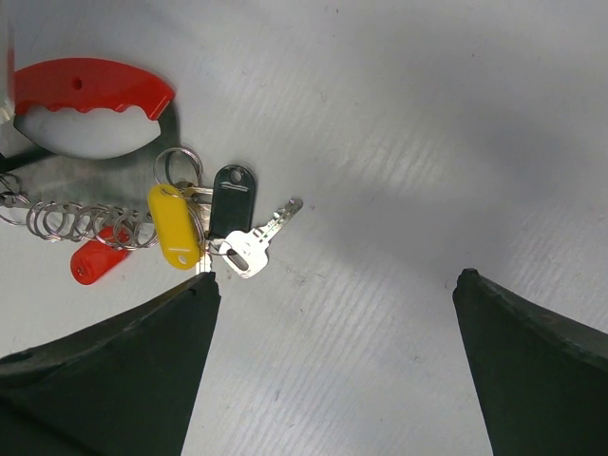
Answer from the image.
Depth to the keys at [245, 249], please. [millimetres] 227
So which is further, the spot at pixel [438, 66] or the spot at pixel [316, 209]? spot at pixel [316, 209]
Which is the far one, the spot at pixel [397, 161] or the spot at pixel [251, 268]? spot at pixel [251, 268]
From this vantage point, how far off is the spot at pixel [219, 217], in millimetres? 226
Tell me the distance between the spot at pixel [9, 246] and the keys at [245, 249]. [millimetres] 177
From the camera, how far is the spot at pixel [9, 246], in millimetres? 291
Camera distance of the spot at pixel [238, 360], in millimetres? 241
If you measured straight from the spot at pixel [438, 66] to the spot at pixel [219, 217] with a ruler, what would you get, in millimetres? 133
